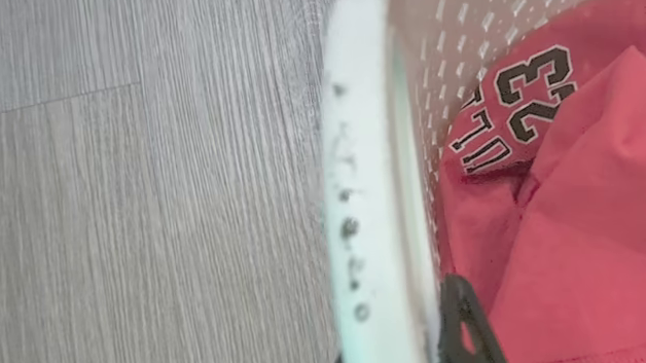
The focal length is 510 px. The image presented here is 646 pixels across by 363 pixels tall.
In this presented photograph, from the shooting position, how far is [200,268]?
0.29 metres

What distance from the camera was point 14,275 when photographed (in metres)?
0.31

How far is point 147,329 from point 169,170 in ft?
0.29

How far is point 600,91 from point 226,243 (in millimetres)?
212

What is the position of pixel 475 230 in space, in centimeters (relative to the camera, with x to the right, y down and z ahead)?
(5.6, 1.8, 18.1)

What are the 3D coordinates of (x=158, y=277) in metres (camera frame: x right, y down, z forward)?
(-0.088, 0.053, 0.298)

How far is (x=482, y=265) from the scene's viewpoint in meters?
0.18

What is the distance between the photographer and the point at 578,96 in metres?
0.16

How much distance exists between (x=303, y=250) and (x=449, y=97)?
0.14 metres

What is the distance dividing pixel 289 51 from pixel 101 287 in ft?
0.56

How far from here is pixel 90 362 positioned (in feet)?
0.97

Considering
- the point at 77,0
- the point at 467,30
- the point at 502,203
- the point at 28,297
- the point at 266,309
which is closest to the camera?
the point at 467,30

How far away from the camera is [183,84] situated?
322 millimetres

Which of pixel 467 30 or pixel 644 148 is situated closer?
pixel 644 148

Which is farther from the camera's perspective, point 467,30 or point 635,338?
point 467,30

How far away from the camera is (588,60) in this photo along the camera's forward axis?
173 millimetres

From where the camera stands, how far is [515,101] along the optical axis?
18.3cm

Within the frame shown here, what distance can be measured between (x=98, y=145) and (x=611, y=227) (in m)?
0.28

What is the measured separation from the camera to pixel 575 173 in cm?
14.2

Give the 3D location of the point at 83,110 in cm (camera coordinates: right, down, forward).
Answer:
(-13.5, -4.0, 32.9)

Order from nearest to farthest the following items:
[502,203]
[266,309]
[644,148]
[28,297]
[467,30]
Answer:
[644,148]
[467,30]
[502,203]
[266,309]
[28,297]

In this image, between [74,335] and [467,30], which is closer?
[467,30]

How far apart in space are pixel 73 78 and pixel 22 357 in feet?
0.53
